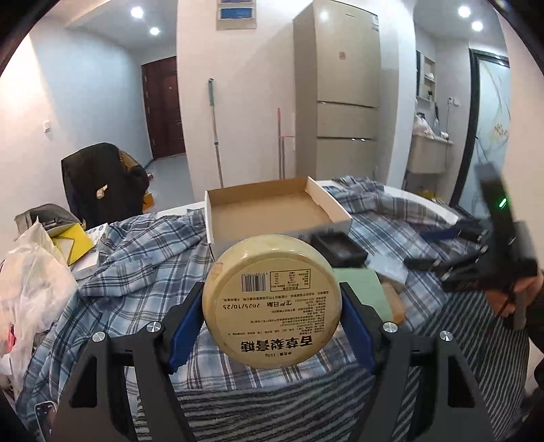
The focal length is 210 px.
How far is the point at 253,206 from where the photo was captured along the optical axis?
44.2 centimetres

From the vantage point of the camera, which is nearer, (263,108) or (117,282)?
(117,282)

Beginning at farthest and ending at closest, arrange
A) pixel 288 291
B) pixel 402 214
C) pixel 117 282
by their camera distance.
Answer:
pixel 402 214 > pixel 117 282 > pixel 288 291

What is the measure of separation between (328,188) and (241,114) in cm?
131.2

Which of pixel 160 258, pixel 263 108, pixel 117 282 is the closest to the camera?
pixel 117 282

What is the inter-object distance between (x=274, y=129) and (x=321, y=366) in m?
1.726

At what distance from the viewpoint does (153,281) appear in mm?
278

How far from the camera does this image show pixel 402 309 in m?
0.207

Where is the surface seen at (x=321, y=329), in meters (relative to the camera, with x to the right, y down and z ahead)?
(0.023, 0.046, 0.087)

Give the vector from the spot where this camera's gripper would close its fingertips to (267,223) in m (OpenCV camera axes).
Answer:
(-0.008, -0.046, 0.264)

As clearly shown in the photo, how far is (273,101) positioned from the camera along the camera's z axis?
1468 millimetres

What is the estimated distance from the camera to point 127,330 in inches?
7.91

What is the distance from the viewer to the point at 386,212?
41.5 centimetres

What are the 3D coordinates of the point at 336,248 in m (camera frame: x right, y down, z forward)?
(0.100, 0.029, 0.310)

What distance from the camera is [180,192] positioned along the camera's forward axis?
2.304 meters

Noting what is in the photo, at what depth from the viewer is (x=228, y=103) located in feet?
4.625

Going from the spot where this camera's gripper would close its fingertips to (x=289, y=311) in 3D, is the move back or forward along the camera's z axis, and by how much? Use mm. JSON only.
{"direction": "back", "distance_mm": 45}

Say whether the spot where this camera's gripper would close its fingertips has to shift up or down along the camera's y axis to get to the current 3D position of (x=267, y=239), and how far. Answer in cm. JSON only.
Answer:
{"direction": "up", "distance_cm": 3.0}

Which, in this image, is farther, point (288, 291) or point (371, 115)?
point (371, 115)

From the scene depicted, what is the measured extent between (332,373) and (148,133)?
15.235 feet

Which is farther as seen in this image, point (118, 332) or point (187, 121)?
point (187, 121)

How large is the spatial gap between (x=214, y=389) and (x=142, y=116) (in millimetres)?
4494

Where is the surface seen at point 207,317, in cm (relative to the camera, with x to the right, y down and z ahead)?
(-2.9, 3.9, 8.4)

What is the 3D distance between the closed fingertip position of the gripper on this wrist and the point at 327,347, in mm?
132

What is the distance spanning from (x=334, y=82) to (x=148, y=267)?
54.85 inches

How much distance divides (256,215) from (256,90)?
1455mm

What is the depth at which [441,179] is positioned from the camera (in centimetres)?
196.4
